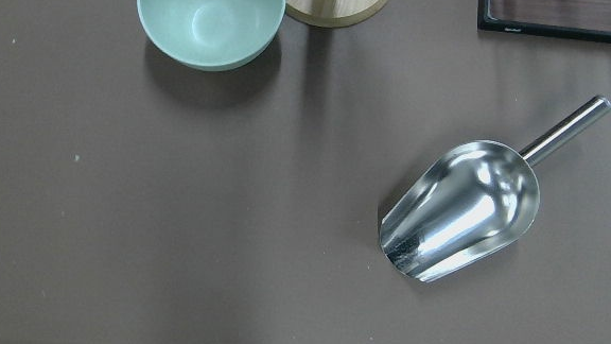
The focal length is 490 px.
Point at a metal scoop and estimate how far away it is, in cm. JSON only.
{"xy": [472, 205], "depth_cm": 44.3}
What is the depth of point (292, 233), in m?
0.464
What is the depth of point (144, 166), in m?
0.472
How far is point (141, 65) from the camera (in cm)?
49.1
